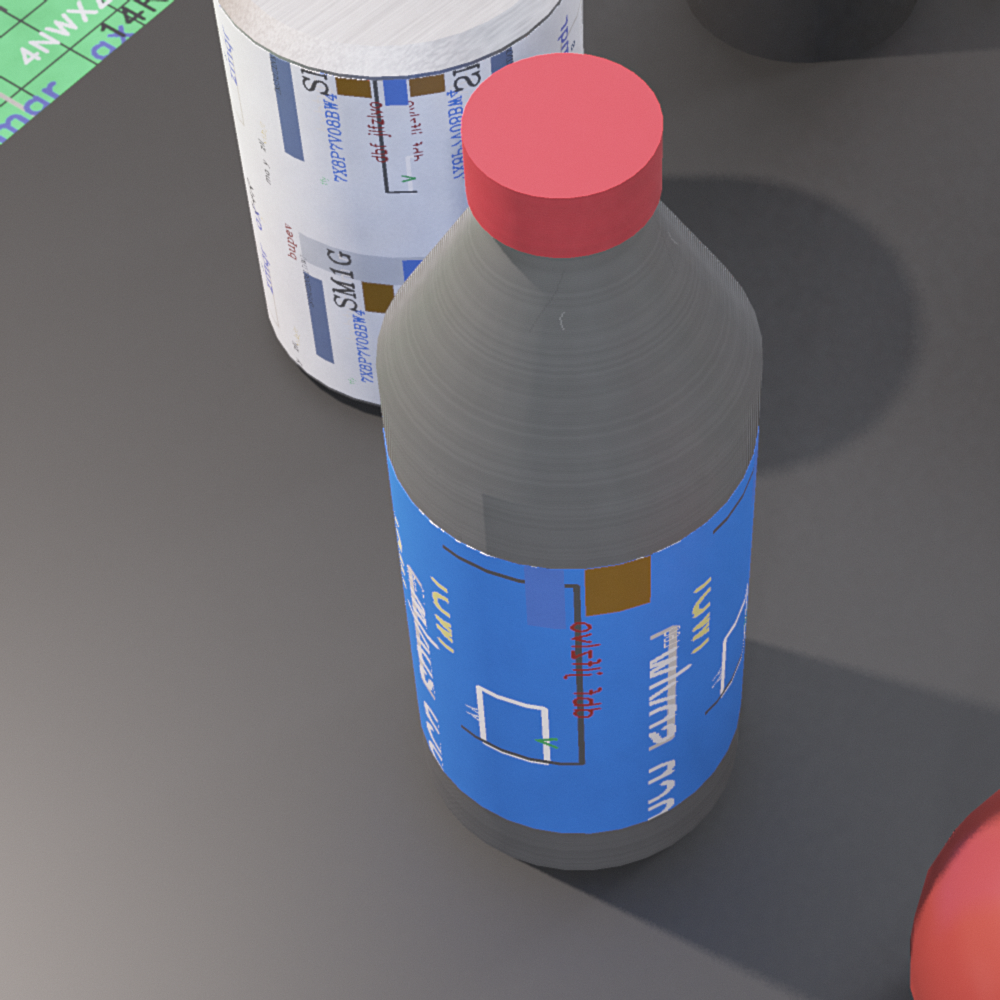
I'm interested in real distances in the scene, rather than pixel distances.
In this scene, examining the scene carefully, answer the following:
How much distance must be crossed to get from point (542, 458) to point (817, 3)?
0.252 metres

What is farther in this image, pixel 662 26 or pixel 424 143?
pixel 662 26

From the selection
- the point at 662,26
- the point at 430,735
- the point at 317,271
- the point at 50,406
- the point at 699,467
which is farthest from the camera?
the point at 662,26

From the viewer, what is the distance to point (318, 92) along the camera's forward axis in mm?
489

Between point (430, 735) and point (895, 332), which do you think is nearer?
point (430, 735)

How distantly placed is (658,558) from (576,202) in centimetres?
7.3

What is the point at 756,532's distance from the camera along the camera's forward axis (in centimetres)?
54.6

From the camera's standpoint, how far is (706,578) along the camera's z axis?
0.434m

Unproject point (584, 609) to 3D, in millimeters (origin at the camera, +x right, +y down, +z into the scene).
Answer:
(14, 18, 425)

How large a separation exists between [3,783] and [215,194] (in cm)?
16.4

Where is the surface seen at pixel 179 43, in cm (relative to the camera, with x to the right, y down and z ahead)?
(-8.1, -11.5, 64.2)

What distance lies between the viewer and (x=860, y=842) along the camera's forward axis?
0.500 meters

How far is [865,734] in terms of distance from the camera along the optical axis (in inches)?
20.27

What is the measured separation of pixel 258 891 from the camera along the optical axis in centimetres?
50.0

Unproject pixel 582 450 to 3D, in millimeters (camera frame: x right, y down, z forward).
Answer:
(13, -8, 398)

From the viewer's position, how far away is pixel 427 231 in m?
0.517

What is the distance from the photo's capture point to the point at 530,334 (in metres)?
0.391

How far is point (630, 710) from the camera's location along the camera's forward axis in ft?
1.489

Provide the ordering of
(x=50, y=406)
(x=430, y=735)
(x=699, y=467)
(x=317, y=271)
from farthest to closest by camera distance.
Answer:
(x=50, y=406) → (x=317, y=271) → (x=430, y=735) → (x=699, y=467)

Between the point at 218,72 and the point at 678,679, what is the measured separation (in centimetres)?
25.1

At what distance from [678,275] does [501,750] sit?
0.367 feet
